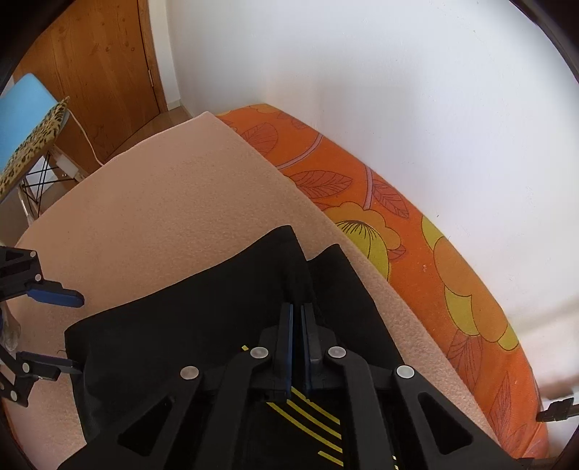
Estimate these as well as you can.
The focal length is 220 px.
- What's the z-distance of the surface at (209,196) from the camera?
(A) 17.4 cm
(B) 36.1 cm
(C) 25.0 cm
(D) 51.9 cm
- A
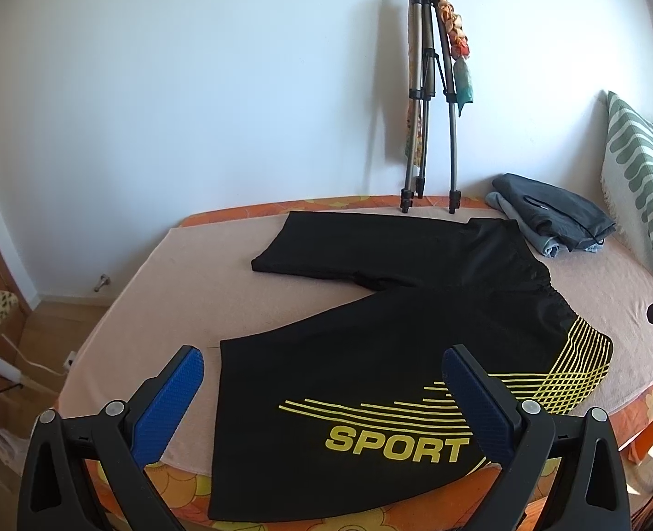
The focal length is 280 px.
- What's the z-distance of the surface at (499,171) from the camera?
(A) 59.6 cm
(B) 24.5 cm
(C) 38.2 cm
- A
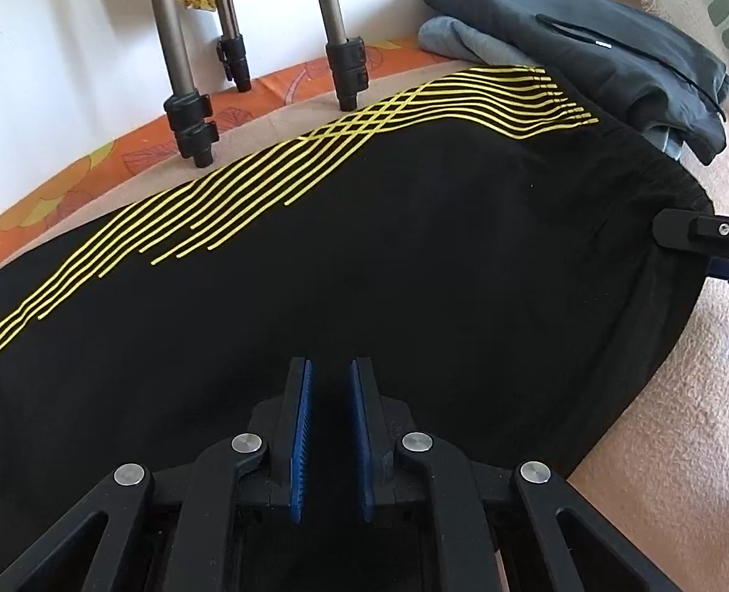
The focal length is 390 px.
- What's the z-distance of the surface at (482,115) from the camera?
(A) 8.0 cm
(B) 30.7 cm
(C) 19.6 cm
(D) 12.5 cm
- C
